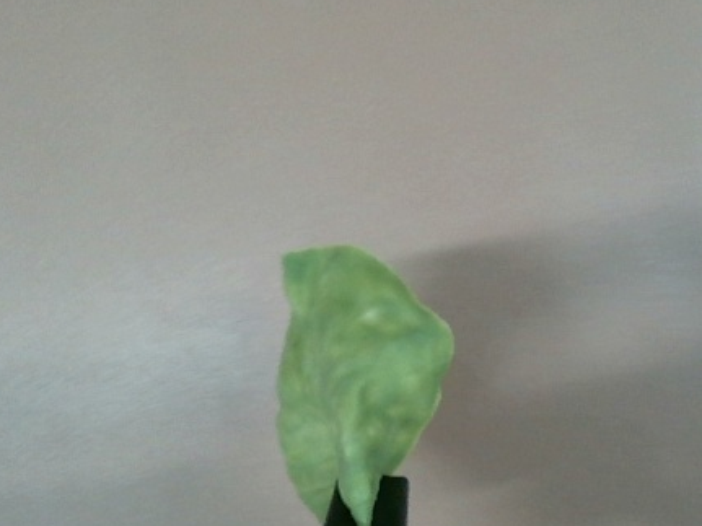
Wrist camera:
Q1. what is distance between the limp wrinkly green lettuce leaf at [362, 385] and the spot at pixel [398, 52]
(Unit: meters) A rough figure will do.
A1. 0.16 meters

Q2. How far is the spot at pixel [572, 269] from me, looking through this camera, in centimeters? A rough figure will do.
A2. 24 centimeters

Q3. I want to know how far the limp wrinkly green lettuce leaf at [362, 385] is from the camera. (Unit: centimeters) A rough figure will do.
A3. 14 centimeters

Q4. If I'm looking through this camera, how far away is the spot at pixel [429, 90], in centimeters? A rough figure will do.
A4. 25 centimeters

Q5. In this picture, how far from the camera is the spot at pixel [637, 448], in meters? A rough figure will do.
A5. 0.24 meters

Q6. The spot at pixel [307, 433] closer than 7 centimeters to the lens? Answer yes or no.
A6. no

